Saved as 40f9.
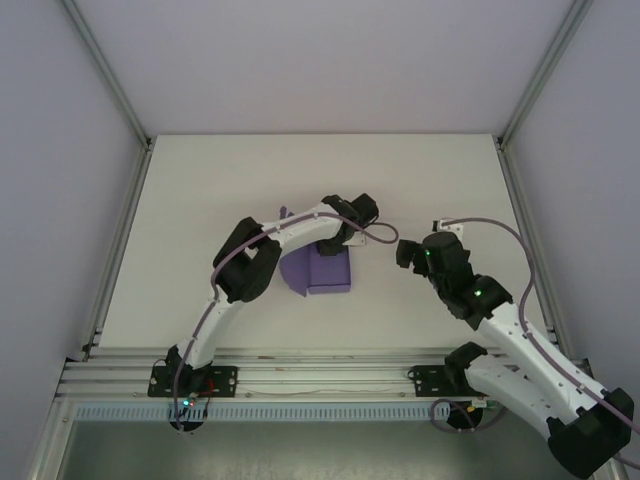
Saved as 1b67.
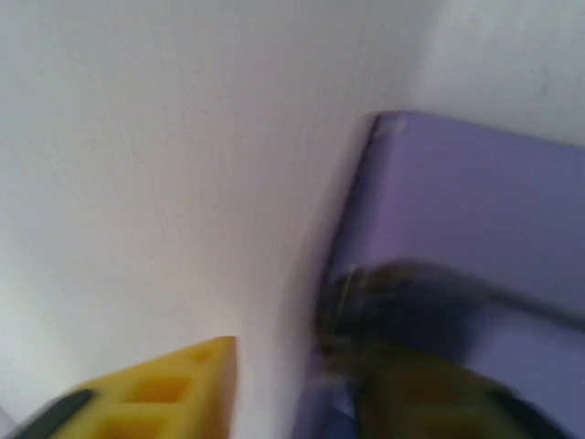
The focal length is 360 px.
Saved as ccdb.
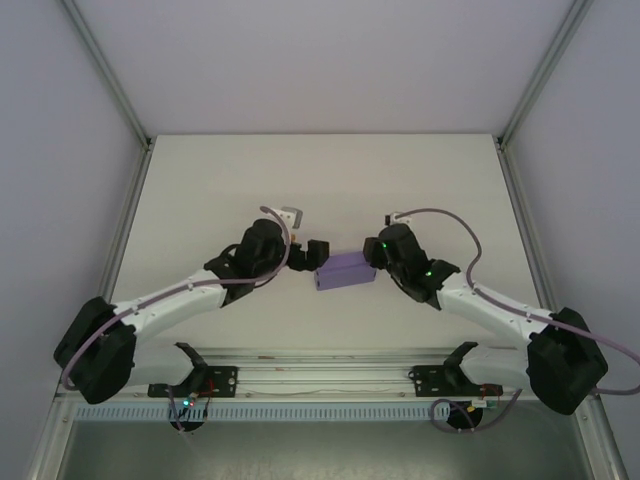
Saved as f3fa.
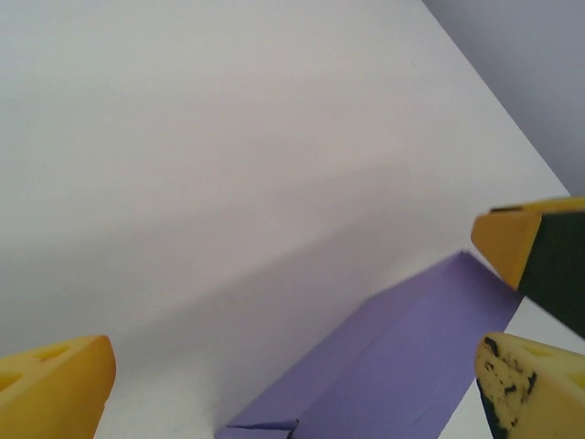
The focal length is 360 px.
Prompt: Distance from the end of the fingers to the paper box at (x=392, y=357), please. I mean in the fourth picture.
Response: The paper box at (x=392, y=357) lies roughly 3.0 inches from the fingertips.

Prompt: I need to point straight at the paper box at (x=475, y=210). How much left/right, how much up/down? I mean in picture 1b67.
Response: Lining the jaws up with the paper box at (x=475, y=210) requires a translation of 1.1 inches right and 1.9 inches up.

